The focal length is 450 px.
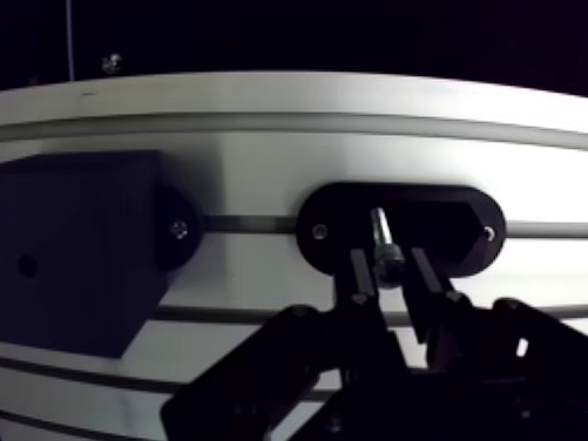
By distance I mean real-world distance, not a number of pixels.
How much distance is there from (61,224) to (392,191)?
14.4 centimetres

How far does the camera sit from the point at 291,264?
0.225m

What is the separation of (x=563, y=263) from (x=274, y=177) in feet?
0.548

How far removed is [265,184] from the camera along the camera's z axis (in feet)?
0.711

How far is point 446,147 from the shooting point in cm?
20.8

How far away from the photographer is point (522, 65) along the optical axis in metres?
0.198

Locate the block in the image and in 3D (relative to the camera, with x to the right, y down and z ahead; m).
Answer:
[59, 264], at (-0.089, 0.016, 0.154)

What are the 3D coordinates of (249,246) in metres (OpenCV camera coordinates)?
(-0.022, 0.013, 0.224)

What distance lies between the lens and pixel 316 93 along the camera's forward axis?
205mm

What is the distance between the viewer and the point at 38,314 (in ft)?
0.521

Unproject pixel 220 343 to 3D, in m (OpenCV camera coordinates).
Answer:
(-0.040, 0.067, 0.237)

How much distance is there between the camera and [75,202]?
0.488ft

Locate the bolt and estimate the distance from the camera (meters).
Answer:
(382, 235), 0.184 meters

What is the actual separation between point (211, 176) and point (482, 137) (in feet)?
0.450

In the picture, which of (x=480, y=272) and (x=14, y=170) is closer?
(x=14, y=170)

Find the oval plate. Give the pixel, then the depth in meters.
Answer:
[453,229], 0.206 meters

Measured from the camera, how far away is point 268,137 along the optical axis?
0.693 ft

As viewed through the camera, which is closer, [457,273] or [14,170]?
[14,170]

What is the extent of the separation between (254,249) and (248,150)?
1.92 inches
